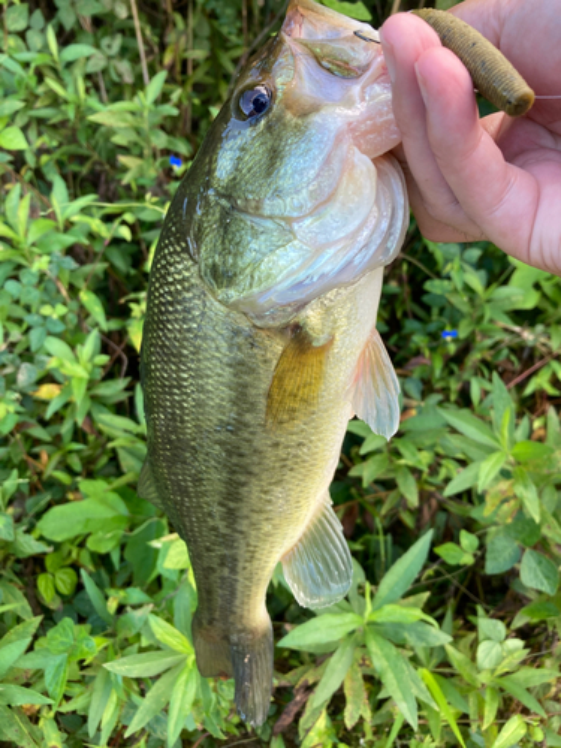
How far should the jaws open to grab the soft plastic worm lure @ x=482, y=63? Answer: 1.3cm.
